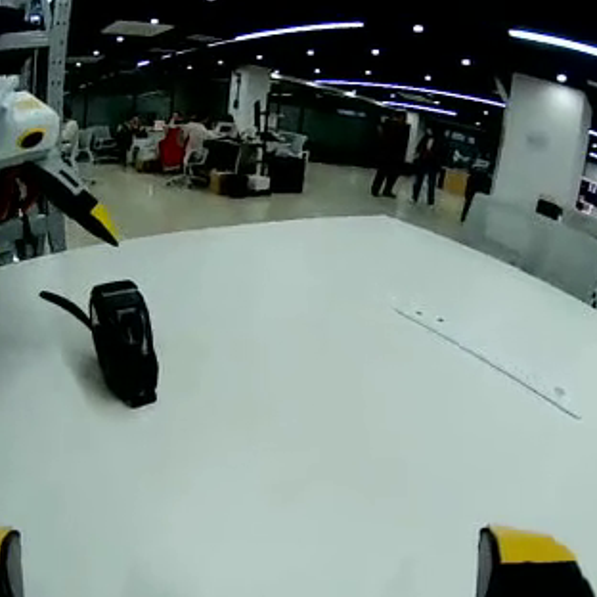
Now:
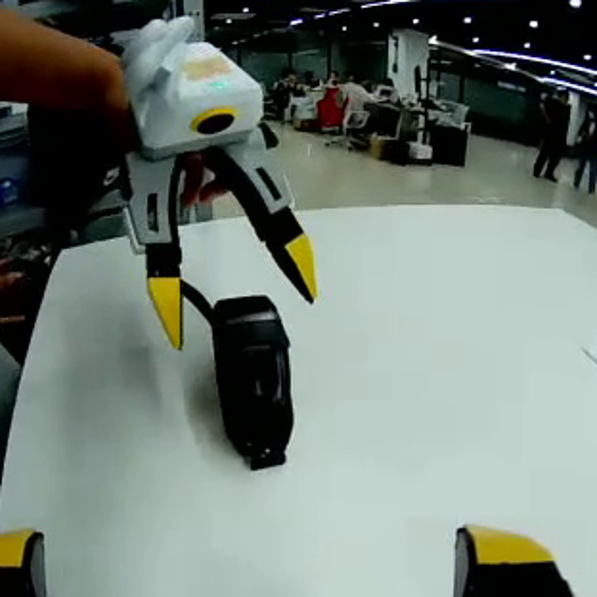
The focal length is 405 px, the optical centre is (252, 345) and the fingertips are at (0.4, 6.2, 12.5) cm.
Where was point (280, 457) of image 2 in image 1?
[152, 396]
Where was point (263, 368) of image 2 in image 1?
[131, 323]
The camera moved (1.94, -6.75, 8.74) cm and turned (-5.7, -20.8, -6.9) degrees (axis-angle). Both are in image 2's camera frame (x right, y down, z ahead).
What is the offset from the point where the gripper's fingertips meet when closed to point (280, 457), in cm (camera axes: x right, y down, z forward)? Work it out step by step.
In image 1: (152, 396)
Lens distortion: small
With the camera's turn undone = (152, 396) rotated by (5.7, 20.8, 6.9) degrees = (298, 351)
Shift in y = 351 - 457 = -106 px
Pixels from centre = 351 - 345 = 6 px
Depth = (focal length * move down - pixels from centre * move ahead) / shift = (405 * (-6.75) - 6 * 8.74) / (-106) = (-2733.75 - 52.44) / (-106) = -2786.19 / (-106) = 26.3 cm
Right of the camera: about 1.9 cm
Down from the camera: about 7.5 cm
Offset = (right, down, depth) - fingertips = (1.9, 7.5, 26.3) - (0.4, 6.2, 12.5) = (1.5, 1.3, 13.8) cm
Would closing now pinch that exact spot? no
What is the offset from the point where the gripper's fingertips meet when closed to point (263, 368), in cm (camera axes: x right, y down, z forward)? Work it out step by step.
In image 1: (131, 323)
Lens distortion: small
With the camera's turn undone = (131, 323) rotated by (5.7, 20.8, 6.9) degrees = (287, 278)
Shift in y = 278 - 368 = -90 px
Pixels from centre = 278 - 345 = -67 px
Depth = (focal length * move down - pixels from centre * move ahead) / shift = (405 * (-6.75) - (-67) * 8.74) / (-90) = (-2733.75 - (-585.58)) / (-90) = -2148.17 / (-90) = 23.9 cm
Right of the camera = (x - centre x) * depth / focal length = (263 - 252) * 23.9 / 405 = 0.6 cm
Down from the camera = (y - centre y) * depth / focal length = (368 - 345) * 23.9 / 405 = 1.4 cm
Offset = (right, down, depth) - fingertips = (0.6, 1.4, 23.9) - (0.4, 6.2, 12.5) = (0.2, -4.8, 11.4) cm
Would closing now pinch that exact spot? no
